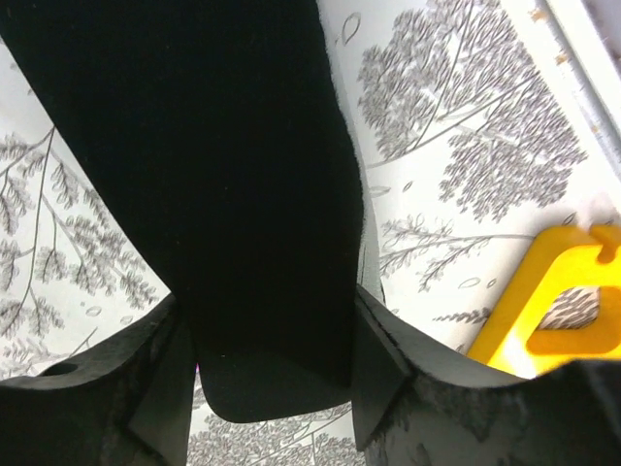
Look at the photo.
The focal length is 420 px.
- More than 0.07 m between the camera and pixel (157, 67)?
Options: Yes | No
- Yes
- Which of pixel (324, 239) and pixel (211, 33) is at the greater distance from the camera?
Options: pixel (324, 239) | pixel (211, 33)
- pixel (324, 239)
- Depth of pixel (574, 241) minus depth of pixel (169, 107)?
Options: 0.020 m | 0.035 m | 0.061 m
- 0.061 m
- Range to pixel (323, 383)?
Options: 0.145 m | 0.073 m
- 0.145 m
